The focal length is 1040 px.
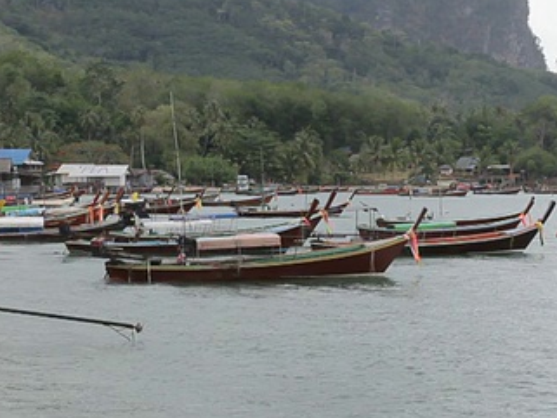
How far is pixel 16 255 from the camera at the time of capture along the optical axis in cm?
4289

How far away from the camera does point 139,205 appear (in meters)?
62.6

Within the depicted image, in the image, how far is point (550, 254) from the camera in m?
47.9

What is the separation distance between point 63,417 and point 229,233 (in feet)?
75.8

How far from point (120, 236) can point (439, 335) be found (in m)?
20.6

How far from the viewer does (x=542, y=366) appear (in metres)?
21.4

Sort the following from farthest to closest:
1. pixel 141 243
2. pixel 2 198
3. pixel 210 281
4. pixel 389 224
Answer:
pixel 2 198 > pixel 389 224 > pixel 141 243 > pixel 210 281

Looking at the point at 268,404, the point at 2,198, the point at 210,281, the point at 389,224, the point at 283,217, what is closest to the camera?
the point at 268,404

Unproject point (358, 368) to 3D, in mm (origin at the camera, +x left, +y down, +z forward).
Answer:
(-1586, 3171, 20795)

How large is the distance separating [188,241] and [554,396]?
18710 mm

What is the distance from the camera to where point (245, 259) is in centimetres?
3235

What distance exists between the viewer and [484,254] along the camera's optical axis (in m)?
45.1

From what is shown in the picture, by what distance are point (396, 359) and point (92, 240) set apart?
22.6 meters

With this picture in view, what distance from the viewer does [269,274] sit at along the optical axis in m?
32.5

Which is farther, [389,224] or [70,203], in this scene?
[70,203]

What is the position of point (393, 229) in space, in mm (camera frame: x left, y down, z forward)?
(-5043, 915, 45955)

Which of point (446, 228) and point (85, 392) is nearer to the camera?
point (85, 392)

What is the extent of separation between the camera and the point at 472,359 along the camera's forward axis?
2197 cm

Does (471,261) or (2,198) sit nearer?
(471,261)

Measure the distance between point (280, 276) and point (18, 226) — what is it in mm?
20780

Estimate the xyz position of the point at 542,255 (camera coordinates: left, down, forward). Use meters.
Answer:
(-11.77, 2.09, 46.64)

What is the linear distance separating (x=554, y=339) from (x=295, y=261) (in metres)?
9.65

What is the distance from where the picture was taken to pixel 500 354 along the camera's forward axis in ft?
74.2
